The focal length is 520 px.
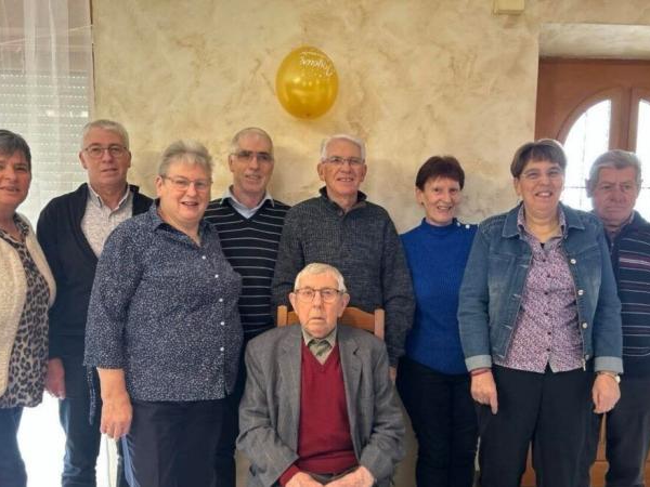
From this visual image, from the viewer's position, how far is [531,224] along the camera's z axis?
6.29ft

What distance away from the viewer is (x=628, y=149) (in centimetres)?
288

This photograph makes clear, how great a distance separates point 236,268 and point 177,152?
560mm

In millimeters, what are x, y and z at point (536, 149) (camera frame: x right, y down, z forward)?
(762, -338, 1904)

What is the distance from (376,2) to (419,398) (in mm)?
1844

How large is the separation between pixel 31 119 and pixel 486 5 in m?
2.22

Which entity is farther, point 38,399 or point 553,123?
point 553,123

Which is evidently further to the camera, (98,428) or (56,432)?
(56,432)

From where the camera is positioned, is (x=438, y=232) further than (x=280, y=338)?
Yes

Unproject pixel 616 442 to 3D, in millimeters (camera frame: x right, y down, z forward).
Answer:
(1135, 774, 2067)

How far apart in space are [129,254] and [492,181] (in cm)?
182

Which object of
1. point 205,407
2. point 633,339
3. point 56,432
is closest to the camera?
point 205,407

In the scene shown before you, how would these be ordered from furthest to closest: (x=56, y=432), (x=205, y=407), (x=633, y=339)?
(x=56, y=432) → (x=633, y=339) → (x=205, y=407)

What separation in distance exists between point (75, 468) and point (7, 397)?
51 cm

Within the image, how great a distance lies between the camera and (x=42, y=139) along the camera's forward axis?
235 centimetres

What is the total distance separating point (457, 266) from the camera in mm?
2152

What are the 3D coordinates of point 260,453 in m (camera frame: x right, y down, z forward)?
(-0.21, 0.69, 1.71)

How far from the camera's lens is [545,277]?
1.84 metres

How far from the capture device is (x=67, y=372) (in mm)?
1968

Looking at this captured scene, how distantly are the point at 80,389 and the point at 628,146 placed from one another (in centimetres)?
295

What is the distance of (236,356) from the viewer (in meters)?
1.78

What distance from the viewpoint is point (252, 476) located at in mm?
1797

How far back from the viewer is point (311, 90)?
2.31 metres
